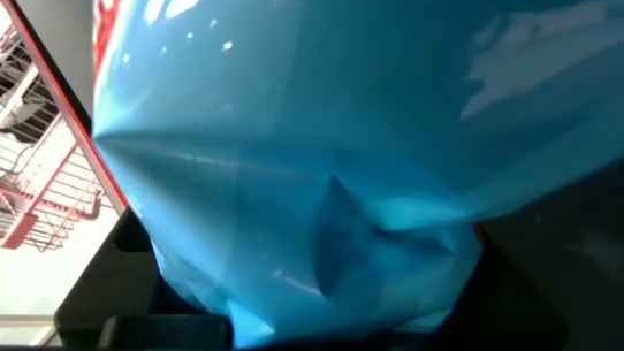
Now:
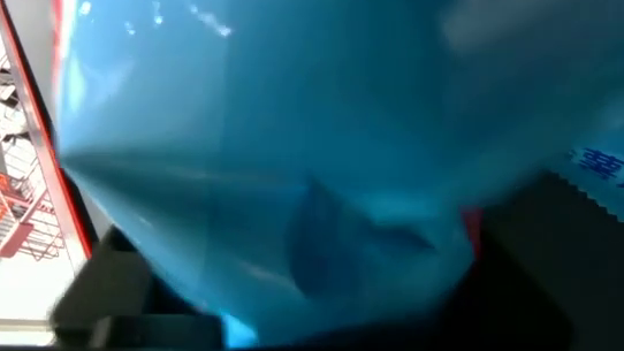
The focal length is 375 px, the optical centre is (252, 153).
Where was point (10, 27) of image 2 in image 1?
[22, 18]
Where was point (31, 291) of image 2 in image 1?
[23, 287]
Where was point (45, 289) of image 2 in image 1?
[37, 284]
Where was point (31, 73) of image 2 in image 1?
[50, 61]
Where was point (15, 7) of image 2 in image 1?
out of view
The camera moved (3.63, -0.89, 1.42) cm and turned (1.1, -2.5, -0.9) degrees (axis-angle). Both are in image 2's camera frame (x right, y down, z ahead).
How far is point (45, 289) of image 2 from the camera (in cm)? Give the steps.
In image 1: (37, 284)
Lens distortion: small
Corrected for the turn = (37, 284) rotated by (-1.1, 2.5, 0.9) degrees = (55, 286)
Disparity in x = 55 − 45 = 10 px
Pixels from centre = 55 − 252 = -197 px
Depth = (focal length × move right − pixels from centre × move ahead) / disparity = (375 × 3.63 − (-197) × 1.42) / 10 = (1361.25 − (-279.74)) / 10 = 1640.99 / 10 = 164.1 cm
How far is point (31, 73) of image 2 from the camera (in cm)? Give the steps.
In image 1: (50, 61)
Lens distortion: small
Corrected for the turn = (50, 61) rotated by (-1.1, 2.5, 0.9) degrees = (73, 68)
Disparity in x = 73 − 31 = 42 px
Pixels from centre = 73 − 252 = -179 px
Depth = (focal length × move right − pixels from centre × move ahead) / disparity = (375 × 3.63 − (-179) × 1.42) / 42 = (1361.25 − (-254.18)) / 42 = 1615.43 / 42 = 38.5 cm
